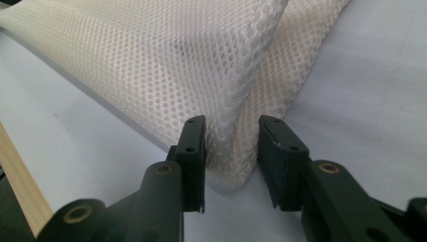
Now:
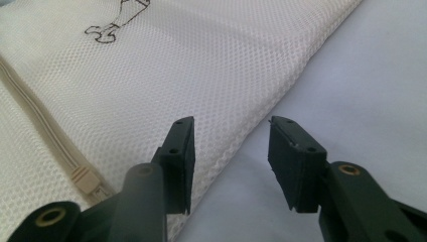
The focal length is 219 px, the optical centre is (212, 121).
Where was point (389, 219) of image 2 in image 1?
on the gripper
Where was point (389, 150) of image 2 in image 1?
out of view
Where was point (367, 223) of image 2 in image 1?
on the gripper
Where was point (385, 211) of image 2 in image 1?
on the gripper
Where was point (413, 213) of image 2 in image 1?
on the gripper
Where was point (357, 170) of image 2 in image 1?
on the gripper
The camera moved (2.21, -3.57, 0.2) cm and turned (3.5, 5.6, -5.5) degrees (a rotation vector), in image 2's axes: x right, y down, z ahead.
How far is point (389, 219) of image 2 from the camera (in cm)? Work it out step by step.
Same point in image 1: it moves with the camera, so can't triangulate
Estimated depth ≈ 5.0 cm
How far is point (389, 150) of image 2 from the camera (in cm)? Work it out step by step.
Same point in image 1: out of view, so can't triangulate
Estimated depth ≈ 13.6 cm
